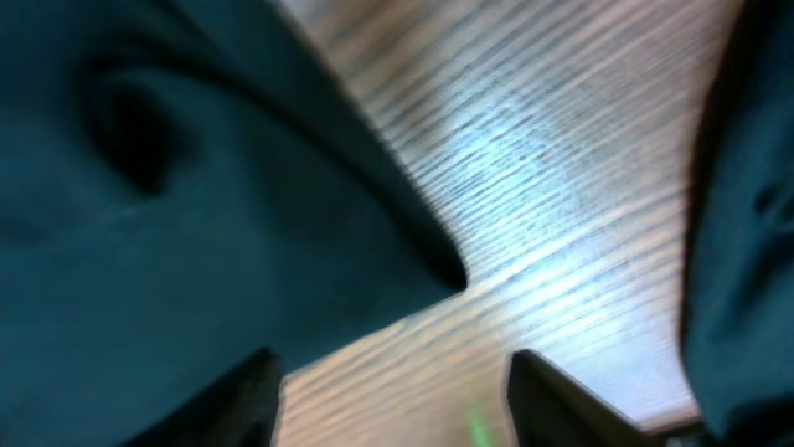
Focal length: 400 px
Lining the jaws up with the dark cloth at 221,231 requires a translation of fifty-four millimetres to the left and sixteen millimetres up.
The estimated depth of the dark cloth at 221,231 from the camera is one hundred twenty-seven millimetres.
